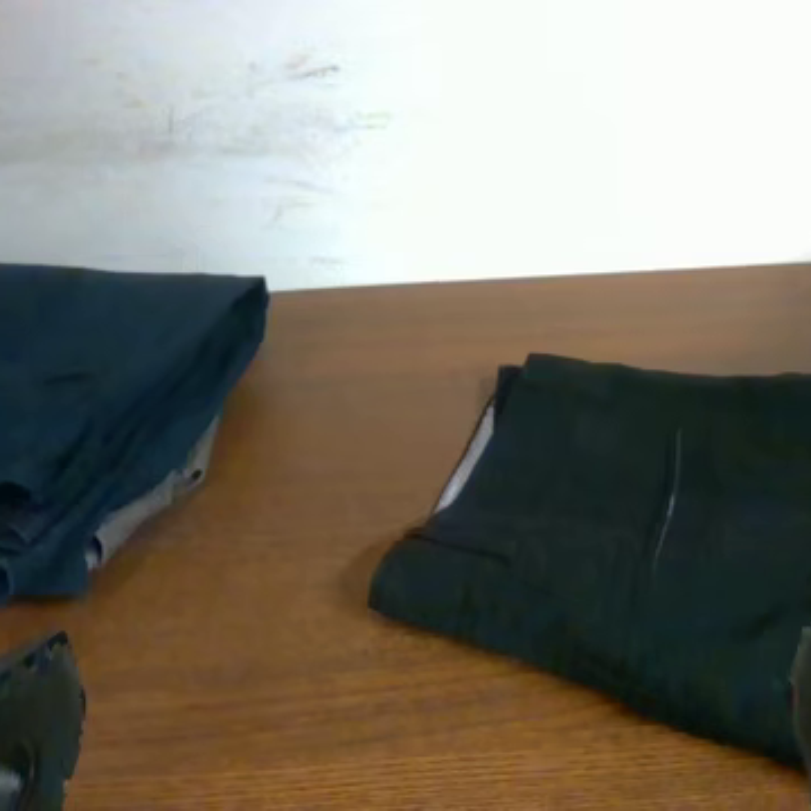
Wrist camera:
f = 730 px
Q: Does the garment @ (557, 571) lie on the left-hand or right-hand side of the gripper? Return JSON.
A: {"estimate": "right"}
Q: If I'm looking through this camera, how far away is the garment @ (557, 571)? Give it in metres. Return JSON.
A: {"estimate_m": 0.334}
